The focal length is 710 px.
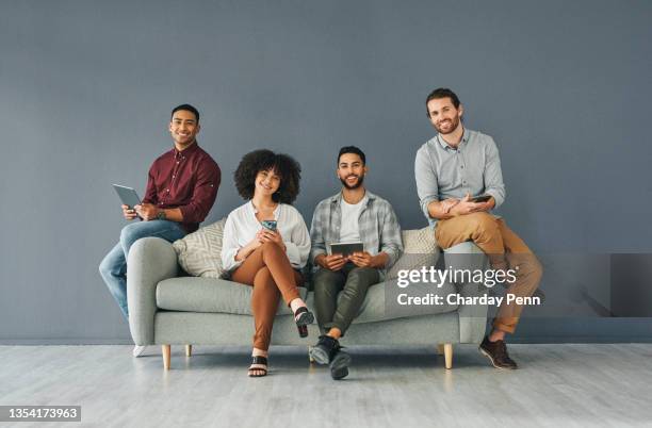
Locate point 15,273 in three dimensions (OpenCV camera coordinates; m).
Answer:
(-1.92, 0.37, 4.38)

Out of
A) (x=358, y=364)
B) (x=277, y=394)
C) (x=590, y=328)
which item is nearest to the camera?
(x=277, y=394)

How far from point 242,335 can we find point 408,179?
157cm

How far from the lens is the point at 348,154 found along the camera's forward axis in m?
3.86

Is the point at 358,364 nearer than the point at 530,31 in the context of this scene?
Yes

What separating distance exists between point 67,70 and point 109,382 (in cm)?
218

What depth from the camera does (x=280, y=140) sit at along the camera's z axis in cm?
444

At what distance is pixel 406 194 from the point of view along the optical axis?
4414 millimetres

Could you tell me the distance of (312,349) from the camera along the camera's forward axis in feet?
10.7

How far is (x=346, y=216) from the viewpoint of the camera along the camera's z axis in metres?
3.88

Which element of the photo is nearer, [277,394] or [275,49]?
[277,394]

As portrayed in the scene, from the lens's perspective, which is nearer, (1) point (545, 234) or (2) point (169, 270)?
(2) point (169, 270)

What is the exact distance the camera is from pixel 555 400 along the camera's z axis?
9.02 ft

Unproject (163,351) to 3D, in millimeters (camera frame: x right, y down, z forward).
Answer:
(-803, 682, 3500)

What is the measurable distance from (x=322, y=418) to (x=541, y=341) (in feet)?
7.49

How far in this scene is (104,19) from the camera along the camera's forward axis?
4441 millimetres

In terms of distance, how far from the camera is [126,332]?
4371mm

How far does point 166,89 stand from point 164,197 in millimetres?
824

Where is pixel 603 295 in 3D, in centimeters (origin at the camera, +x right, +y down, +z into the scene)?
(172, 51, 439)

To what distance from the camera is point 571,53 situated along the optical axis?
174 inches

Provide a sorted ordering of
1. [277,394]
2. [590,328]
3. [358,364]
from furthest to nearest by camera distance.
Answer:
[590,328], [358,364], [277,394]

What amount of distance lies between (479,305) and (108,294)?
2305mm

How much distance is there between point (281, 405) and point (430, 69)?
2524 millimetres
